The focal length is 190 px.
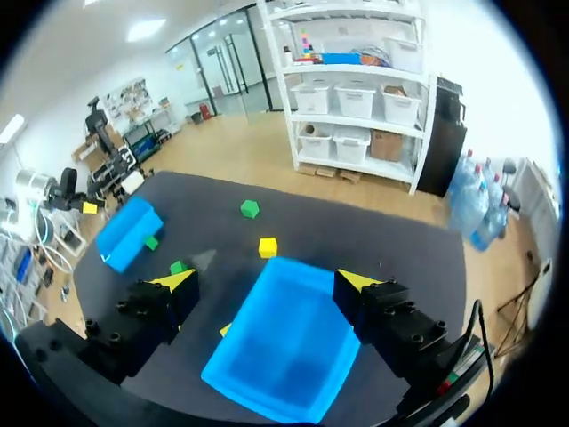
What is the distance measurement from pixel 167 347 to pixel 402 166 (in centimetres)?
176.7

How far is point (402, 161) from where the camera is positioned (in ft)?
4.321

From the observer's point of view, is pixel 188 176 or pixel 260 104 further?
pixel 260 104

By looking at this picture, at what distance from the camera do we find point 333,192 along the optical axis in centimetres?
147.5

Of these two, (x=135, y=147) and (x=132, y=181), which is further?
(x=135, y=147)

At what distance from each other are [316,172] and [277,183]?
370 millimetres

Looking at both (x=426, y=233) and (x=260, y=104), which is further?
(x=260, y=104)

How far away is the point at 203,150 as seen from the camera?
260.3cm

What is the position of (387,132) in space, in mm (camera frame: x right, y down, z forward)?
(878, -574, 1171)

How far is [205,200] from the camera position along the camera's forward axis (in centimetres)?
55.0

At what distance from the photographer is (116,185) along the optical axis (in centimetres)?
244.8

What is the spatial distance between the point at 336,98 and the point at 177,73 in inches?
168.34

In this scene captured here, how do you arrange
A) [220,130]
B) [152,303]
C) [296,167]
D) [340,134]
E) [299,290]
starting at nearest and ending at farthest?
[152,303] < [299,290] < [340,134] < [296,167] < [220,130]

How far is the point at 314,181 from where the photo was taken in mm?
1621

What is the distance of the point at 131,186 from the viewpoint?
206.0cm

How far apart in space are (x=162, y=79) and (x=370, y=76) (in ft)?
15.028

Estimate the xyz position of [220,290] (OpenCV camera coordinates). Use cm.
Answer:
(-10.3, 16.5, 33.8)

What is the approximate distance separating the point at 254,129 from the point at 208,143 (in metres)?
0.768

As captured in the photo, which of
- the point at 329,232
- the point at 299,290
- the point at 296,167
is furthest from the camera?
the point at 296,167

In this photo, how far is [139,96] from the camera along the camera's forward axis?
9.748 feet

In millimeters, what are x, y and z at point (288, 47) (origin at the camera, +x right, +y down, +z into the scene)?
(115, -1182, 1011)

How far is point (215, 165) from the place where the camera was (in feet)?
7.180

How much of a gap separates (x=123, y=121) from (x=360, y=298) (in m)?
4.890
